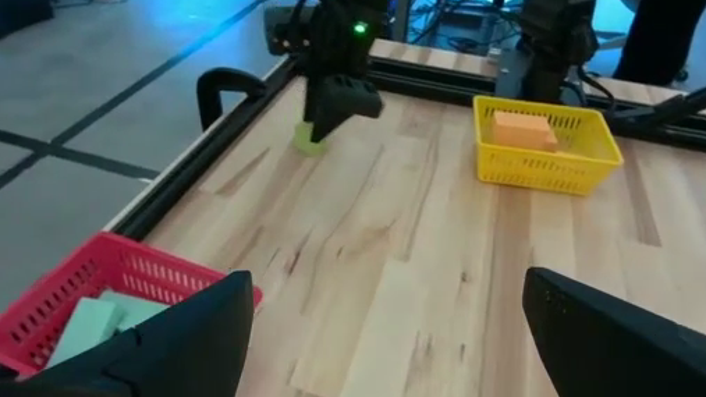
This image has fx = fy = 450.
Input: Which sideways error, left or right from the camera's view, does the green block at (96, 316) have when the gripper is the reference?
Output: Left.
Input: Which gripper side, left or right, should face away from the green block at (96, 316) for a sideways push, as the camera sees it?
Output: Right.
